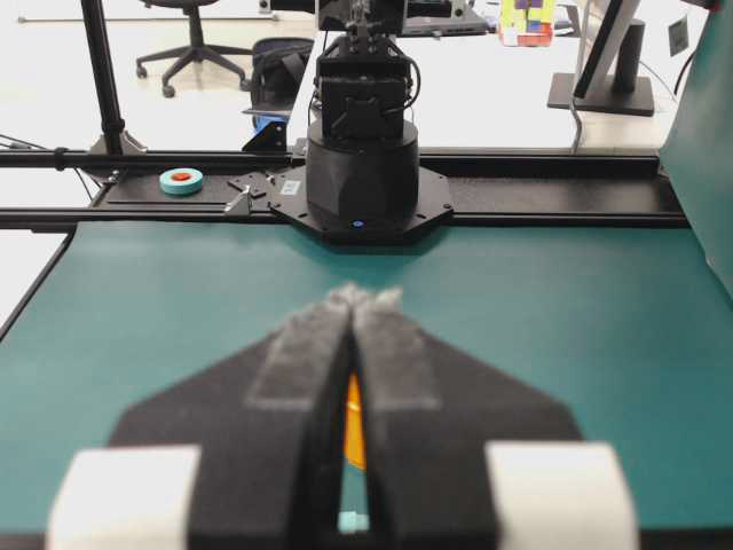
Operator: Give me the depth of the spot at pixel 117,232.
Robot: about 776 mm
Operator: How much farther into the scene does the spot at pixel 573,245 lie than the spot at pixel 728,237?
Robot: about 96 mm
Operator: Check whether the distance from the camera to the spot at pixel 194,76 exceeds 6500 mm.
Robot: no
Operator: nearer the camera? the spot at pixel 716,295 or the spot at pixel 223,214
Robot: the spot at pixel 716,295
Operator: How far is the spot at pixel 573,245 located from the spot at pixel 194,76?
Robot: about 3047 mm
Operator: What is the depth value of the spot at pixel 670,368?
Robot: about 570 mm
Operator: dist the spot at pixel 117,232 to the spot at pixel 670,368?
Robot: about 546 mm
